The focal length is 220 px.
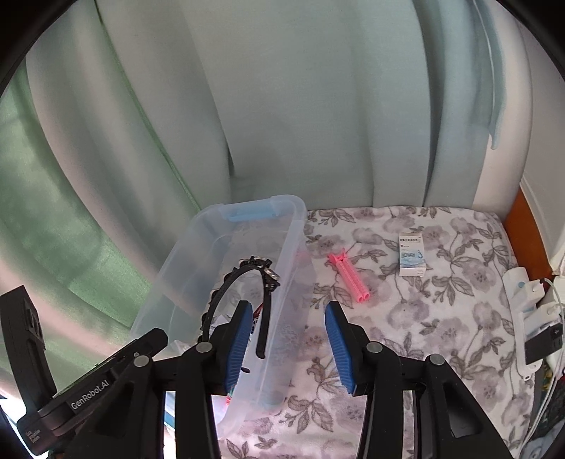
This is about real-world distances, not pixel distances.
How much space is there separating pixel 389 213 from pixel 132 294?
57.7cm

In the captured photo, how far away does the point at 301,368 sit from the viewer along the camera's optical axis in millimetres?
287

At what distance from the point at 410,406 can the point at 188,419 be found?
29.3cm

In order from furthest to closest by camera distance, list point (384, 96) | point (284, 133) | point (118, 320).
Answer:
point (118, 320) > point (284, 133) > point (384, 96)

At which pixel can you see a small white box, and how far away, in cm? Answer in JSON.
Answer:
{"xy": [411, 254], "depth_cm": 31.6}

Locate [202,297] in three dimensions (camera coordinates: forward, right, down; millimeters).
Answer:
(382, -162, 94)

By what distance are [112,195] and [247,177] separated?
27.1cm

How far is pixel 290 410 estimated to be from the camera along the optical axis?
0.812 feet

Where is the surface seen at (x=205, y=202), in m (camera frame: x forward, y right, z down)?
(0.438, -0.178, -0.100)

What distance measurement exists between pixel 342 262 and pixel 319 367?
7.11 inches

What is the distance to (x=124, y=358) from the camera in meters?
0.102

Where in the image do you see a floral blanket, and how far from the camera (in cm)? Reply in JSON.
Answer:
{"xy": [423, 335], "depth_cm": 25.2}

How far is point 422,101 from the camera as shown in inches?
7.94

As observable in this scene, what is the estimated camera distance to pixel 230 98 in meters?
0.263

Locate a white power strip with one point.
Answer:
(516, 278)

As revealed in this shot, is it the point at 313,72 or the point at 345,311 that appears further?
the point at 345,311

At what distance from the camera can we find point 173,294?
301 millimetres

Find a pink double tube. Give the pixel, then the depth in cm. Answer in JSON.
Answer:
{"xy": [349, 278], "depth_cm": 33.9}

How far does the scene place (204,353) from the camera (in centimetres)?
7.2

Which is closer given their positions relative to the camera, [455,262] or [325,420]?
[325,420]

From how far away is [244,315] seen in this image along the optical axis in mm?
104
